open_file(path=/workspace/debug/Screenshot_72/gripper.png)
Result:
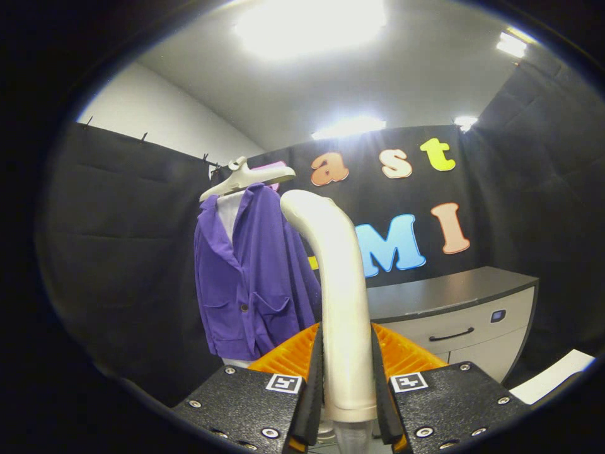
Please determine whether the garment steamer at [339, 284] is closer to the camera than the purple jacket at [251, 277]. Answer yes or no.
yes

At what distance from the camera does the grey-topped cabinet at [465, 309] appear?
In this image, the depth of the grey-topped cabinet at [465, 309] is roughly 0.312 metres.

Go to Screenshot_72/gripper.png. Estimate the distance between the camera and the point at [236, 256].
The estimated depth of the point at [236, 256] from the camera is 0.558 metres.

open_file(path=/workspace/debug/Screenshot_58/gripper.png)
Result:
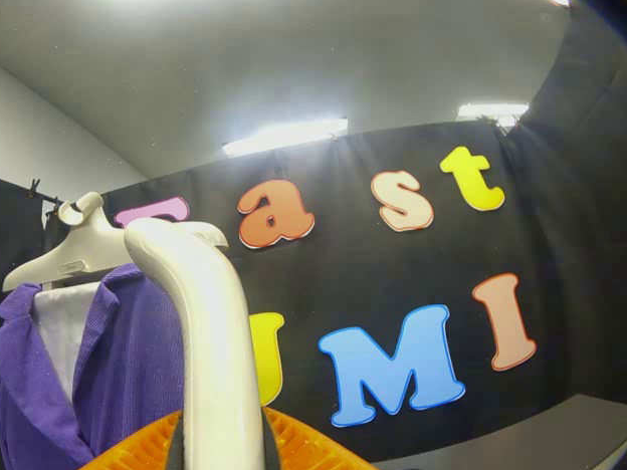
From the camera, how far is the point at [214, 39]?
The distance between the lens and the point at [214, 39] is 1.814 metres.

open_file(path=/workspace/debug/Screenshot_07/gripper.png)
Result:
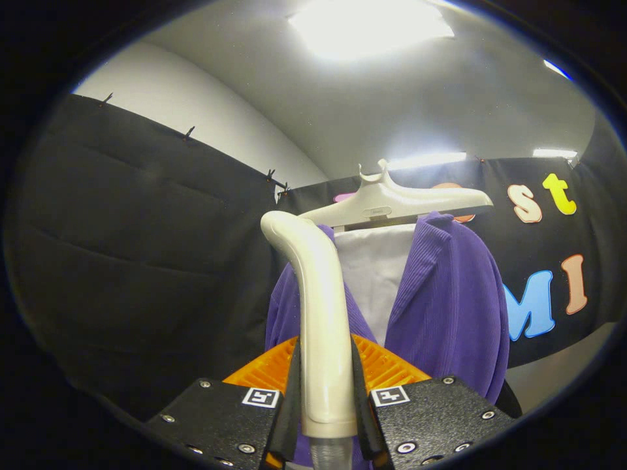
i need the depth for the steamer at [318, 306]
The estimated depth of the steamer at [318, 306] from the camera is 0.116 metres.

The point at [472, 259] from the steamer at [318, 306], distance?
A straight line from the point at [472, 259] to the steamer at [318, 306] would be 0.231 metres long.

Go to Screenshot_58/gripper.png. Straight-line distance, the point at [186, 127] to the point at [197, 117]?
Going straight from the point at [186, 127] to the point at [197, 117] covers 0.176 metres.

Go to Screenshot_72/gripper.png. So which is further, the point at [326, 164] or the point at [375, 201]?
Of the point at [326, 164] and the point at [375, 201], the more distant from the viewpoint is the point at [326, 164].

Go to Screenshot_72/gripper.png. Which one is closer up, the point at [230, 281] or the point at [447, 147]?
Weighing the point at [230, 281] against the point at [447, 147] for camera distance, the nearer is the point at [230, 281].

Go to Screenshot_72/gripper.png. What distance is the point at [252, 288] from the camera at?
As far as I can tell, the point at [252, 288] is 0.500 metres from the camera.

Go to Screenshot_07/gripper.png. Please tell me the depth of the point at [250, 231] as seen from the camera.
Measured from the camera, the point at [250, 231] is 1.022 metres away.

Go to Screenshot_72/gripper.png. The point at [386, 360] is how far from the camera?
The image puts the point at [386, 360] at a depth of 0.074 metres.

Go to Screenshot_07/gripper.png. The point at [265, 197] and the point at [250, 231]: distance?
The distance from the point at [265, 197] to the point at [250, 231] is 0.297 metres.

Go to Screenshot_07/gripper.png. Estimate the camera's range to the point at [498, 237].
The depth of the point at [498, 237] is 0.628 metres.

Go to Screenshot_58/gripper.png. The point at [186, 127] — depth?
The point at [186, 127] is at a depth of 2.725 metres.

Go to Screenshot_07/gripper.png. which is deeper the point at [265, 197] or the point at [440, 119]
Depth comparison of the point at [265, 197] and the point at [440, 119]: the farther is the point at [440, 119].

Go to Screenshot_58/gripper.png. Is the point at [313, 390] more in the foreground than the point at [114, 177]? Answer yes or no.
yes

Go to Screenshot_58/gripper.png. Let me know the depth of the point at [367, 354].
The point at [367, 354] lies at roughly 0.788 metres from the camera.

